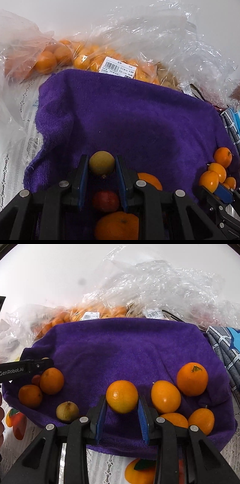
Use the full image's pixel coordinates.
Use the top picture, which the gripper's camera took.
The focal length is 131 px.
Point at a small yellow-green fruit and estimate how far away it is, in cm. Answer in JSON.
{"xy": [102, 163], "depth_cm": 11.0}
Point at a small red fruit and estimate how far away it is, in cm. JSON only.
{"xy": [106, 201], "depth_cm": 9.5}
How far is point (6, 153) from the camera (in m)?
0.117
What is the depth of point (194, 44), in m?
0.224
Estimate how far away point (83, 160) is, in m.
0.107
